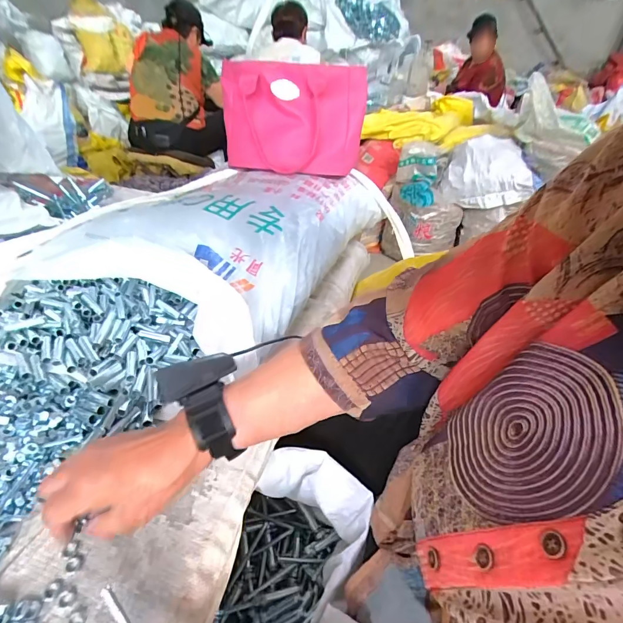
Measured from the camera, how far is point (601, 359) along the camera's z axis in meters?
0.20

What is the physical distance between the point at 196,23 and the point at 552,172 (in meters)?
1.70

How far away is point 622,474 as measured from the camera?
0.18 meters

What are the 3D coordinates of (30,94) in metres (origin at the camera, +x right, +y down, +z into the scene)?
(-1.578, -1.216, 2.118)

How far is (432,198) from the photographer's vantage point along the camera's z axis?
1687mm

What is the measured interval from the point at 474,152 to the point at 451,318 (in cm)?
163.2

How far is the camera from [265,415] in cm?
34.6

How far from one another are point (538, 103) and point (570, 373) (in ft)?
5.72

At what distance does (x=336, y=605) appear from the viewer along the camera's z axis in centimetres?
40.2

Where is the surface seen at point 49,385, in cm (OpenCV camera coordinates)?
(-31.3, 8.8, 45.1)

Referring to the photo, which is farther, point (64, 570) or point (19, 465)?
point (19, 465)

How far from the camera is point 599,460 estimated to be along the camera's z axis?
192 mm

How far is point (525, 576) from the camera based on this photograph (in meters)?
0.20

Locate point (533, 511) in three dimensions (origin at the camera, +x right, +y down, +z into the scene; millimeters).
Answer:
(124, 112, 211)

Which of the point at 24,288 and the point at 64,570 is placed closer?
the point at 64,570

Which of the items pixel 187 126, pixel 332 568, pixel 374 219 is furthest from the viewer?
pixel 187 126

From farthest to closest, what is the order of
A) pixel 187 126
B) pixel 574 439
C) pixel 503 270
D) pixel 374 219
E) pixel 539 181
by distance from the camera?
pixel 187 126, pixel 539 181, pixel 374 219, pixel 503 270, pixel 574 439

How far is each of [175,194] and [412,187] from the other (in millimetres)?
1278

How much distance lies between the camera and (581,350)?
21.0 centimetres

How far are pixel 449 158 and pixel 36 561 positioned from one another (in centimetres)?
192.6

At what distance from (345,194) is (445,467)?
0.60m

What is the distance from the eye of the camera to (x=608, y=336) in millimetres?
203

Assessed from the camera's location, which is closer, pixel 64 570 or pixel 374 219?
pixel 64 570
